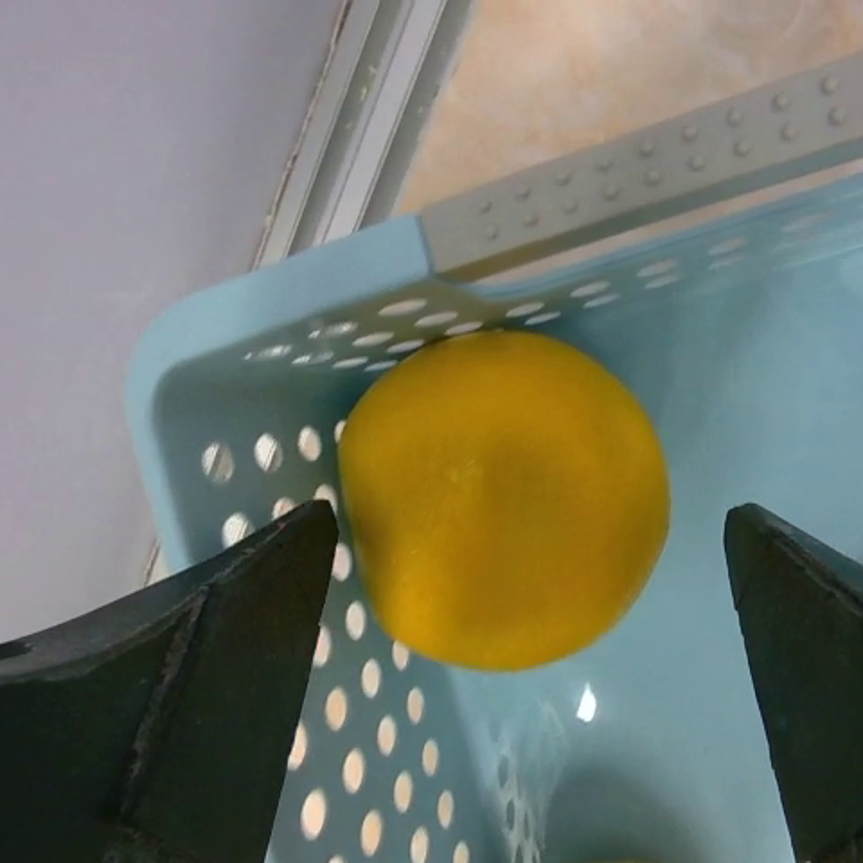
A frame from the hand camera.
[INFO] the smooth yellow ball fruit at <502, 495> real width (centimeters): 6.9
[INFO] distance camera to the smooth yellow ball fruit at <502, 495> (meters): 0.135
